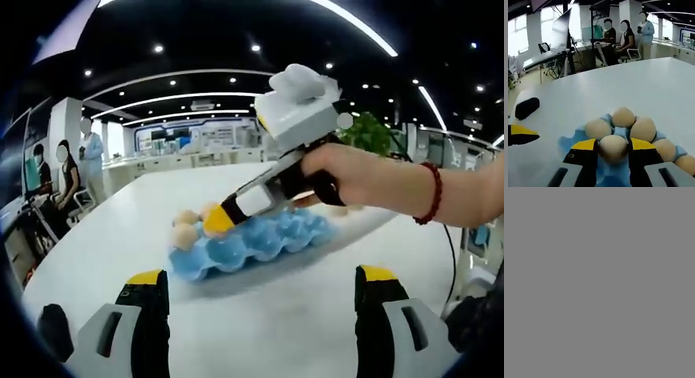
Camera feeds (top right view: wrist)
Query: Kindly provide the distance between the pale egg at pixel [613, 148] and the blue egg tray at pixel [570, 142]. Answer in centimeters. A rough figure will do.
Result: 10 centimeters
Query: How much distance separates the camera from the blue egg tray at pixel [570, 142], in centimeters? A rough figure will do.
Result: 16 centimeters
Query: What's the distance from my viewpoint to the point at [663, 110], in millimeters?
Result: 232 millimeters
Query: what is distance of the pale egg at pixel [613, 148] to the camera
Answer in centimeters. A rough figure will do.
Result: 10 centimeters
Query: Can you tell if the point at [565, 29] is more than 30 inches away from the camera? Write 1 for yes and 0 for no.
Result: 0
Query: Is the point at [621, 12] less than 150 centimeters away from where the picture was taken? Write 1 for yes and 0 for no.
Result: 0
